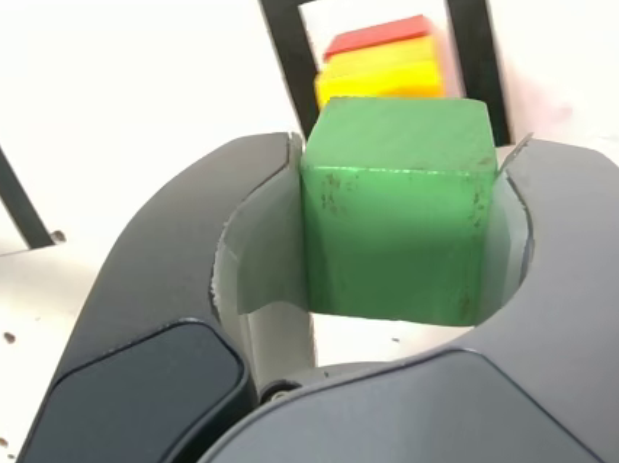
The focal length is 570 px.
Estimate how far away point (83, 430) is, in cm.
6.4
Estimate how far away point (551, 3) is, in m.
0.238
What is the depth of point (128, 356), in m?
0.071
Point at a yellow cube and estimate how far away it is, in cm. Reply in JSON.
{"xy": [401, 68], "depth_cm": 18.4}
